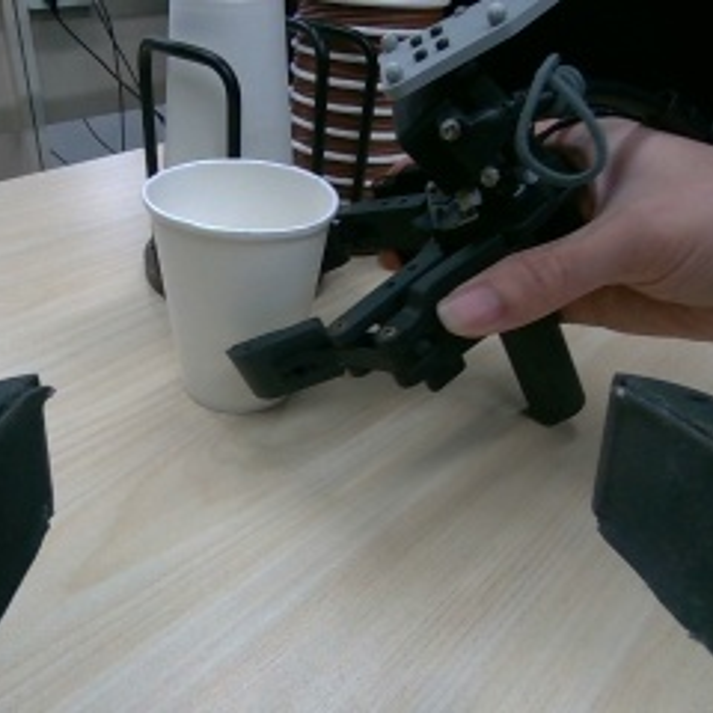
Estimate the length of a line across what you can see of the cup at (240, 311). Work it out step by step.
Physical size: about 10.9 cm
Endpoints: (240, 158), (240, 411)
Apparent size = 411 - 158 = 253 px
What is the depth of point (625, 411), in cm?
8.6
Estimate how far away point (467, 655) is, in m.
0.196
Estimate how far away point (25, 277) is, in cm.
37.0
